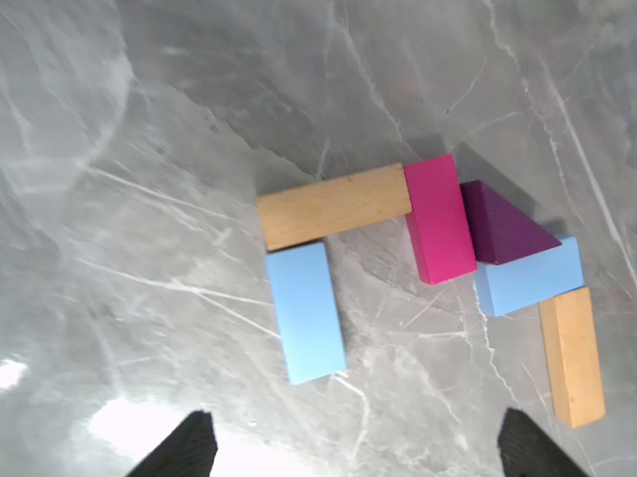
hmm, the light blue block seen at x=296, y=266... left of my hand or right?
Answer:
left
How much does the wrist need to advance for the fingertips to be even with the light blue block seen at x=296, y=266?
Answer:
8.4 centimeters
